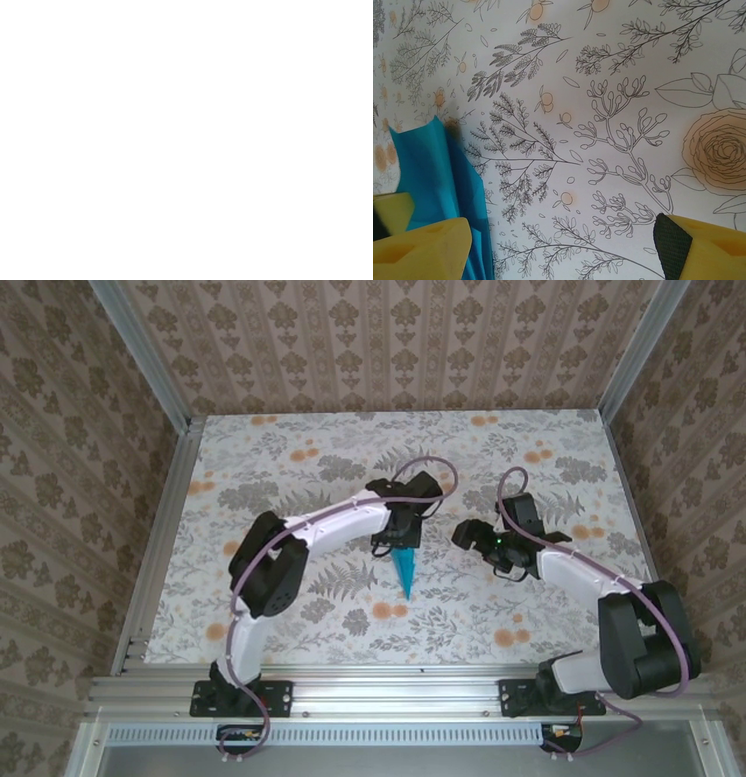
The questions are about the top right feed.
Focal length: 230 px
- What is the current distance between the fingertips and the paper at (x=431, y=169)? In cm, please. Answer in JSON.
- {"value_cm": 15.2}
